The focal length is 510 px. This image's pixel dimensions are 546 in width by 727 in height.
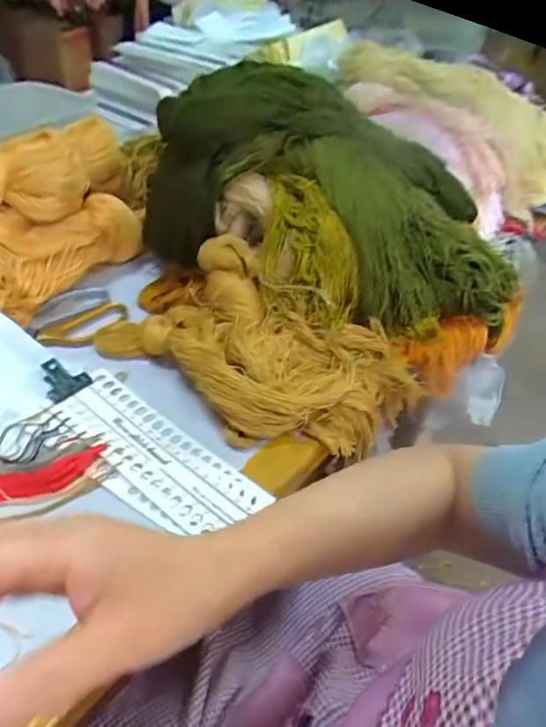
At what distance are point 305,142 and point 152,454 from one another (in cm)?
39.5

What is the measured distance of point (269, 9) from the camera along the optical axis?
1266 mm

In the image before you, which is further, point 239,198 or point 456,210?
point 456,210

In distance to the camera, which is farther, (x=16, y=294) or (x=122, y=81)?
(x=122, y=81)

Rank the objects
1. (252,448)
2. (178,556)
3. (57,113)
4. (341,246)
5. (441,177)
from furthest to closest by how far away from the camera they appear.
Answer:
(57,113) > (441,177) > (341,246) > (252,448) > (178,556)

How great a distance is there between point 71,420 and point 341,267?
33.8cm

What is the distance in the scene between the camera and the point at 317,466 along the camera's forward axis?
1.686 feet

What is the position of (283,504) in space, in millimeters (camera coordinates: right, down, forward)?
(6, 87, 314)

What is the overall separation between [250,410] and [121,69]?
931 mm

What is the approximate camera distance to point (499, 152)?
0.827 m

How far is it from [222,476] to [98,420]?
0.475 feet

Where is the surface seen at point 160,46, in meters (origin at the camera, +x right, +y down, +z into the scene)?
(-0.233, -0.660, 1.059)

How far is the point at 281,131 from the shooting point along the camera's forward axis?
1.945 feet

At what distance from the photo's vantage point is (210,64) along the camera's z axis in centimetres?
105.6

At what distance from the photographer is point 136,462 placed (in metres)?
0.484

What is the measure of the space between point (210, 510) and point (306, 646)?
7.15 inches

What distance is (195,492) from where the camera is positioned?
46.2 cm

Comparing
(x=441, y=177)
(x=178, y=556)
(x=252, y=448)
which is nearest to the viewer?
(x=178, y=556)

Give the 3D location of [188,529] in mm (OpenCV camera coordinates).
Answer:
(-73, 142, 437)

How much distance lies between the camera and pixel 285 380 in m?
0.510

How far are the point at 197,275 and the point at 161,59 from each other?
62.9 centimetres

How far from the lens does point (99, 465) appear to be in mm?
476
